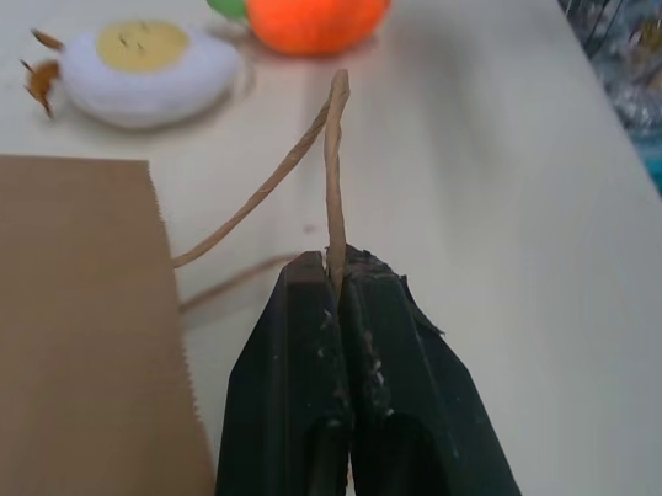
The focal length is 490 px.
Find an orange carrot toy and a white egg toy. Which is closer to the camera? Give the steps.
Orange carrot toy: pixel (308, 8), depth ≈ 28.4 cm
White egg toy: pixel (138, 73), depth ≈ 24.2 cm
Compare the depths: 24.2 < 28.4
Answer: white egg toy
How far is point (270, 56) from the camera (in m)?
0.31
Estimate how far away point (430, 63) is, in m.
0.30
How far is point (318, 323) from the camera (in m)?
0.07
